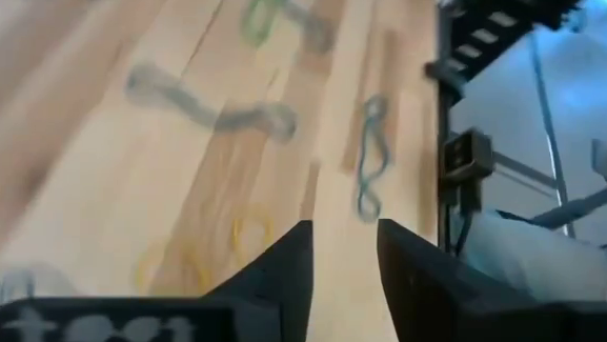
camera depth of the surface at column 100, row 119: 0.26 meters.
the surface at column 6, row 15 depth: 0.27 meters.
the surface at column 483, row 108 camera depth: 1.95 meters.
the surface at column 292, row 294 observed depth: 0.07 meters.
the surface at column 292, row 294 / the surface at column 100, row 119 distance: 0.26 meters.
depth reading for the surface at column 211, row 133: 0.29 meters.
